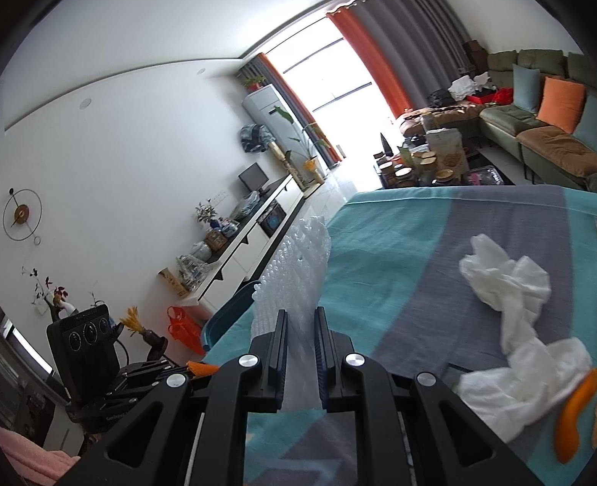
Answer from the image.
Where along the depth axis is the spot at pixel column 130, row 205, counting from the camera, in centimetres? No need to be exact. 160 cm
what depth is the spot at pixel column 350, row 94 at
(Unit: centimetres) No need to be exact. 298 cm
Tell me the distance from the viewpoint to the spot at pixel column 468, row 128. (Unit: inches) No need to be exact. 59 in
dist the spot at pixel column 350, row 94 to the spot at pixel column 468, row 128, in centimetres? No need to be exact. 204 cm
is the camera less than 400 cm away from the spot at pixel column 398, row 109 yep
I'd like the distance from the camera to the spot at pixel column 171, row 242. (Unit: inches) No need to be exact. 72 in
